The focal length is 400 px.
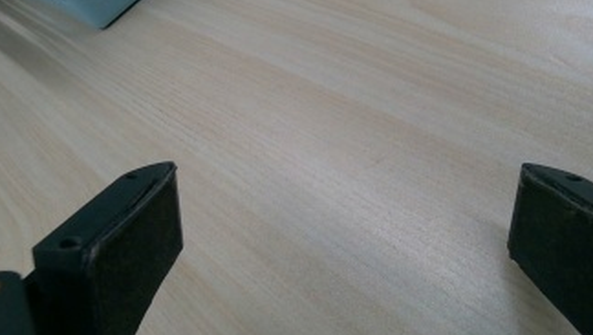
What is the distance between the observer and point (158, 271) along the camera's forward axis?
8.5 centimetres

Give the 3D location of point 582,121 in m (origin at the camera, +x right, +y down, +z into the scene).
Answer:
(0.088, -0.014, 0.118)

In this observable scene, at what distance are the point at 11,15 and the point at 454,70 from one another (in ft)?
0.978

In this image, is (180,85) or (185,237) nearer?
(185,237)

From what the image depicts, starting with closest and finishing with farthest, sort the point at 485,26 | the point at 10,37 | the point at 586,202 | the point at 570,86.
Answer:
the point at 586,202, the point at 570,86, the point at 485,26, the point at 10,37

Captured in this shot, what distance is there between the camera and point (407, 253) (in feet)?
0.378

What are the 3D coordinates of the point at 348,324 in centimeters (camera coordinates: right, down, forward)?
(1.4, 4.3, 11.0)

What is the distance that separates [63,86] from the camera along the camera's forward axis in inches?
8.37

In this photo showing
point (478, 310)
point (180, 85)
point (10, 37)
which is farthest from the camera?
point (10, 37)

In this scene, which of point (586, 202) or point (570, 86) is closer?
point (586, 202)

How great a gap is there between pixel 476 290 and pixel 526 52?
8.7cm

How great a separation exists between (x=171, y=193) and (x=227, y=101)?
0.087 meters

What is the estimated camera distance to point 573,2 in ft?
0.466

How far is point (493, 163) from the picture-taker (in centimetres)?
12.1

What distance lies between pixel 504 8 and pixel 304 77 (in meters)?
0.083

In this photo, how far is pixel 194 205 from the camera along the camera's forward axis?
14.7 centimetres

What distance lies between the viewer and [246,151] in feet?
0.500

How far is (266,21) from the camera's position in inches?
7.49

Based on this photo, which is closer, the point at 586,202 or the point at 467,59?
the point at 586,202

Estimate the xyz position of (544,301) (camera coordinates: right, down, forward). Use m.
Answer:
(0.062, 0.034, 0.099)

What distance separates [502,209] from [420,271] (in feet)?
0.098

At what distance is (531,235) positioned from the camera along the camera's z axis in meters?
0.084

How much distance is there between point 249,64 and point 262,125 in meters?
0.036
